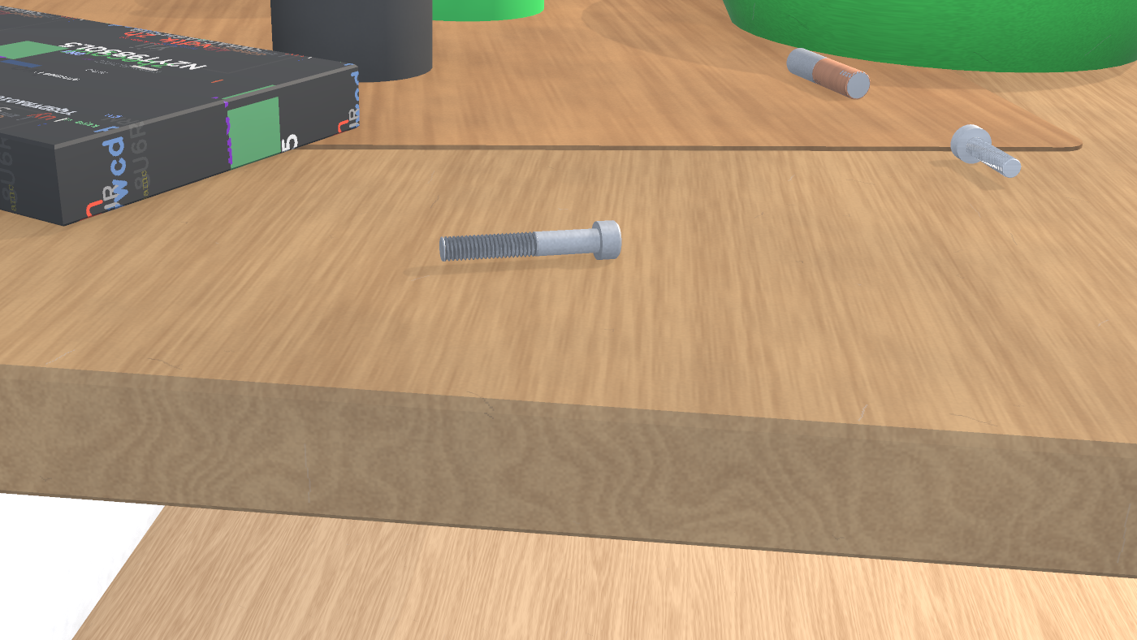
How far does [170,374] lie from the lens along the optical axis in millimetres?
242

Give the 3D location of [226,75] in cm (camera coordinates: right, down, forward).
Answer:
(-10.0, -7.2, 37.6)

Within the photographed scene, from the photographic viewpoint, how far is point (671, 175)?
0.378 m

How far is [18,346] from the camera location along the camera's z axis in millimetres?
250

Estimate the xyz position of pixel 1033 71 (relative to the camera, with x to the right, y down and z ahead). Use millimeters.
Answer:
(193, -103, 531)

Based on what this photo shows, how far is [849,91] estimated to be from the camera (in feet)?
1.540

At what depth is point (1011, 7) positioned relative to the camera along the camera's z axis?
505 mm

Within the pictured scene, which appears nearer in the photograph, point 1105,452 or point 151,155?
point 1105,452

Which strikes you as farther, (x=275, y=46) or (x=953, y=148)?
(x=275, y=46)

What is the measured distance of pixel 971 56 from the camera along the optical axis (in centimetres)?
52.4

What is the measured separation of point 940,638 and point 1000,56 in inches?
47.21

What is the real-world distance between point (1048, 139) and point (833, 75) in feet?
0.273

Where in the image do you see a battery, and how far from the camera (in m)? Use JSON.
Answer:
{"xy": [828, 73], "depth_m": 0.479}

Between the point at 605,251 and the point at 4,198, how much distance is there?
14.9 cm

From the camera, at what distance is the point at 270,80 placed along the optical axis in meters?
0.372

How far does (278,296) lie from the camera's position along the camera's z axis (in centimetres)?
27.9

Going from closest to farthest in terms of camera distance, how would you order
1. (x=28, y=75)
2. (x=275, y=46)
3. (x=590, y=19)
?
(x=28, y=75), (x=275, y=46), (x=590, y=19)

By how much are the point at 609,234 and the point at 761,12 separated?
11.67 inches
